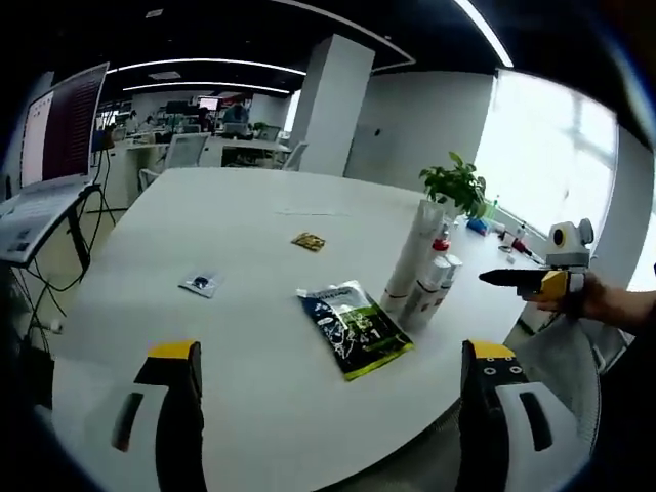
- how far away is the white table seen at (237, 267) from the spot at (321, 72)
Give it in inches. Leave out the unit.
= 121.9
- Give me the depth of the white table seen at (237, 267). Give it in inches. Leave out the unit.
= 13.7
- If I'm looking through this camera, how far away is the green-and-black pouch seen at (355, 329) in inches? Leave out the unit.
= 11.2
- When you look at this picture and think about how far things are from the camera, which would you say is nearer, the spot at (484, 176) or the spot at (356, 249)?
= spot at (356, 249)
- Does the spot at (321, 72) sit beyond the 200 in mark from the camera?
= no
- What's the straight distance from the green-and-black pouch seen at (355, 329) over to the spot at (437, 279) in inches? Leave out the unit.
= 5.2
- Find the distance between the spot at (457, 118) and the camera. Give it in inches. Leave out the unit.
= 83.4
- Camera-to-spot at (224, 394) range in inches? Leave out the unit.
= 6.5
